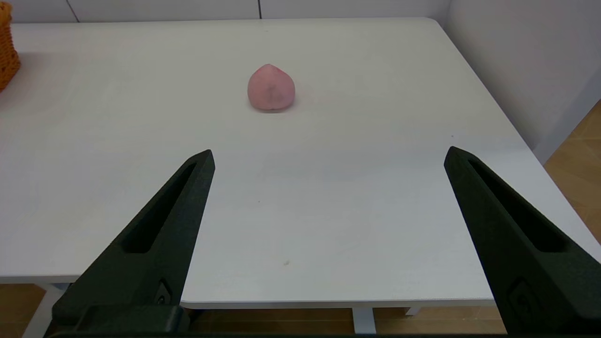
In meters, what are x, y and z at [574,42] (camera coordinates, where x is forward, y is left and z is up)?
(0.332, -0.300, 0.141)

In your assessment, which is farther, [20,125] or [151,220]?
[20,125]

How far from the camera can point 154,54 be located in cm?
54.0

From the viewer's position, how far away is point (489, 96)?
0.428m

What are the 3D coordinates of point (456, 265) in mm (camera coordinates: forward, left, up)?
(253, -130, -80)

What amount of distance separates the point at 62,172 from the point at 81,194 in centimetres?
5.1

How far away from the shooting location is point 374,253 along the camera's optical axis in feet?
0.862

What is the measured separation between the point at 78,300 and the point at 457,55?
0.593m

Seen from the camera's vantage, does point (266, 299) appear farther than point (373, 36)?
No

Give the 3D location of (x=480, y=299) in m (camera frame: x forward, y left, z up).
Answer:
(0.234, -0.139, -0.100)

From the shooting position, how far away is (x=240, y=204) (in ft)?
0.993

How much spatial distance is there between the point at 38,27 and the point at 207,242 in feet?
2.302

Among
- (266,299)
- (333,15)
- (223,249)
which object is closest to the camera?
(266,299)

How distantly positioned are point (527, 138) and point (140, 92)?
0.549m

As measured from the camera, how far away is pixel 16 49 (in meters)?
0.568

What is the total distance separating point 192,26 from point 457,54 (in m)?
0.517

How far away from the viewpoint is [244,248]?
10.60 inches

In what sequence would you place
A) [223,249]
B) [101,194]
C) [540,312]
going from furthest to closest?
[101,194], [223,249], [540,312]

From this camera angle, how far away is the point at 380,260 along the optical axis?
258mm

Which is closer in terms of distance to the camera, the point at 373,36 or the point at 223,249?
the point at 223,249

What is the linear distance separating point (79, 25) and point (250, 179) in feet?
2.021

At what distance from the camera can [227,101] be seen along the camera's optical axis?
1.414ft

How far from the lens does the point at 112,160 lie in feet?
1.153
